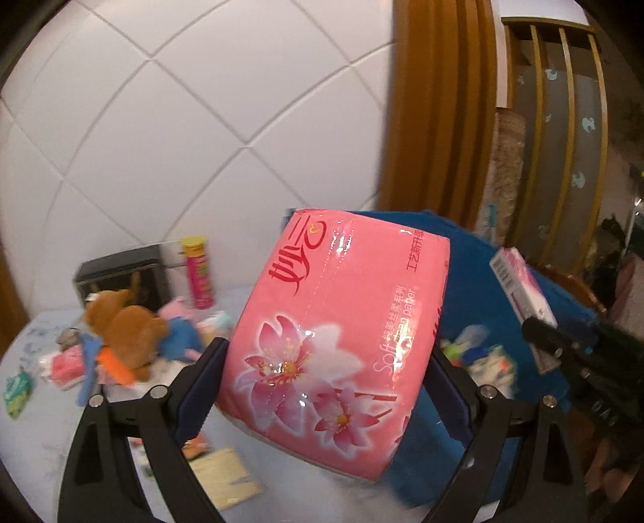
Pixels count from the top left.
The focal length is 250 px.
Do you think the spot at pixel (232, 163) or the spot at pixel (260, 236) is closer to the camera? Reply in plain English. Of the spot at pixel (232, 163) and the spot at pixel (260, 236), the one in front from the camera's view is the spot at pixel (232, 163).
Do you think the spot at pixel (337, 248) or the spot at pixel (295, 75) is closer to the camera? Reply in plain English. Of the spot at pixel (337, 248) and the spot at pixel (295, 75), the one in front from the camera's view is the spot at pixel (337, 248).
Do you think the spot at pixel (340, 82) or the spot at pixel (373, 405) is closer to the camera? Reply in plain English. Of the spot at pixel (340, 82) and the spot at pixel (373, 405), the one in front from the camera's view is the spot at pixel (373, 405).
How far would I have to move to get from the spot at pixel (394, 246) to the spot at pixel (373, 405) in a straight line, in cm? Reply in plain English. The spot at pixel (394, 246) and the spot at pixel (373, 405) sit about 6.8 cm from each other.
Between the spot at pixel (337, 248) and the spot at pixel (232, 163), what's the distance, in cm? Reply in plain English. The distance separating the spot at pixel (337, 248) and the spot at pixel (232, 163) is roughly 63.5 cm.
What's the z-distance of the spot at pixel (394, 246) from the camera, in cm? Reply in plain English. Measured from the camera, the spot at pixel (394, 246) is 10.7 cm away.
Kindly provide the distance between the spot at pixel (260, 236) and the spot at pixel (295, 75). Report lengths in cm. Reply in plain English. distance from the spot at pixel (260, 236) to the spot at pixel (295, 75) is roughly 51.2 cm
